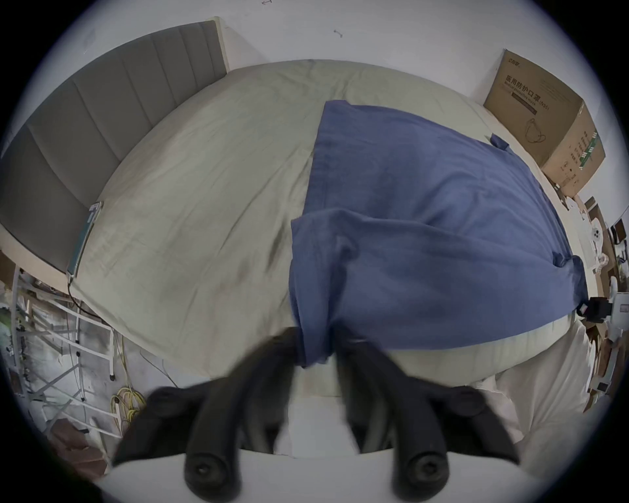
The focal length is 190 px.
Q: Camera distance of point (442, 239)?
[1] 22.8 centimetres
[2] 16.1 centimetres
A: [2]
Q: Point (221, 307) is how far from the camera?
[1] 13.9 centimetres
[2] 7.6 centimetres
[3] 4.2 centimetres
A: [1]
Q: Hey, which is nearer the camera, point (304, 142) or point (395, 185)?
[1] point (304, 142)
[2] point (395, 185)
A: [2]
Q: Camera-to-point (295, 240) range?
[1] 32.8 centimetres
[2] 16.1 centimetres
[3] 136.1 centimetres
[4] 66.9 centimetres
A: [2]
Q: Give an estimate of the distance between point (449, 126) and point (304, 142).
[1] 35.7 centimetres
[2] 23.0 centimetres
A: [1]
